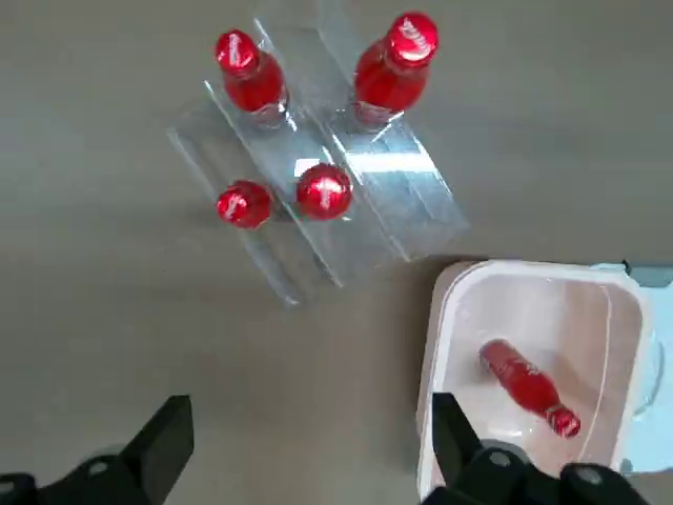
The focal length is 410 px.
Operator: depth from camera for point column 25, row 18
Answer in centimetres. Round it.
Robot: approximately 52 centimetres
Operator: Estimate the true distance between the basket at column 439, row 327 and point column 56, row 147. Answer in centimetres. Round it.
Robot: approximately 55 centimetres
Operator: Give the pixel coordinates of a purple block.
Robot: not visible
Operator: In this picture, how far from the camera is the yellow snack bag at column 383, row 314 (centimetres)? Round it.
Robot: yellow snack bag not found
